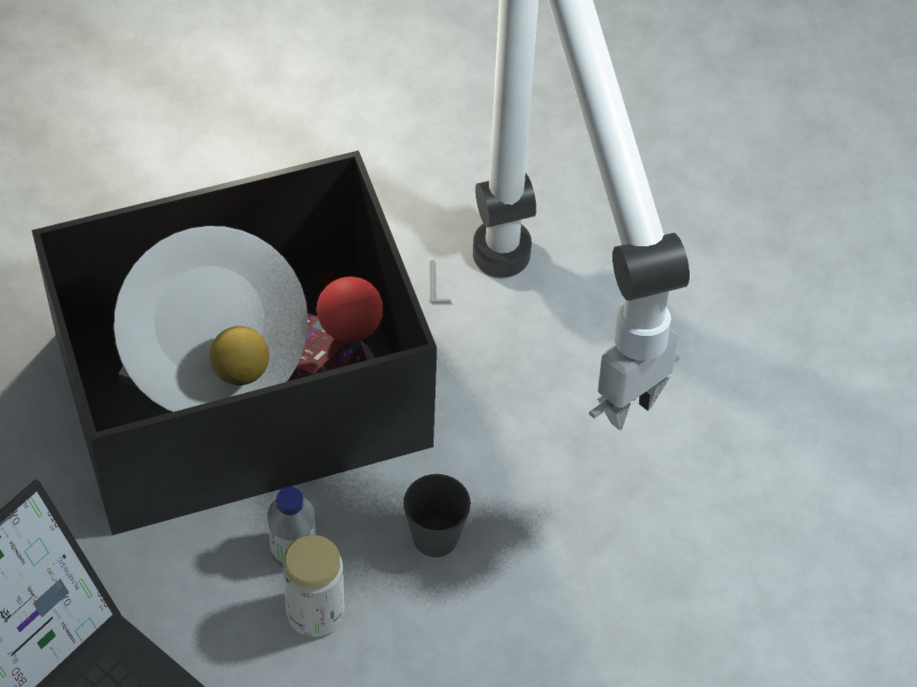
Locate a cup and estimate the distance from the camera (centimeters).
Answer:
[437,513], 254.7 centimeters

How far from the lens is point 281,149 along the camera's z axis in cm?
285.9

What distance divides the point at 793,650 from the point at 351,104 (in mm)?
965

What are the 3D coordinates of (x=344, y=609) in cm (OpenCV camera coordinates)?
(-13.2, 30.8, 247.9)

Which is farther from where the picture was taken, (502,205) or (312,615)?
(502,205)

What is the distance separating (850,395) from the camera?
2669 mm

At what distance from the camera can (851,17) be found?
9.906 feet

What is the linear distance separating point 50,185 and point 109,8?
0.318 meters

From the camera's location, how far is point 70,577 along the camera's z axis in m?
2.395

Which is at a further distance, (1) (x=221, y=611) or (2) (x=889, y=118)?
(2) (x=889, y=118)

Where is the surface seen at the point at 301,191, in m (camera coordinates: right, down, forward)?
(-0.191, -0.185, 2.598)

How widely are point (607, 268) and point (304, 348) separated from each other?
1.483 feet

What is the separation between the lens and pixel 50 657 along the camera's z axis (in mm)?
2404

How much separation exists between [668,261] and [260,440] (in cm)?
57.5

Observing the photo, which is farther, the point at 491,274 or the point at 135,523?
the point at 491,274

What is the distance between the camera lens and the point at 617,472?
2.598 meters

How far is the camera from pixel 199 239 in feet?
8.116

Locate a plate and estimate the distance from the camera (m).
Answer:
[202,304], 2.499 m

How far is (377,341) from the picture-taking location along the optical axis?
2690 mm
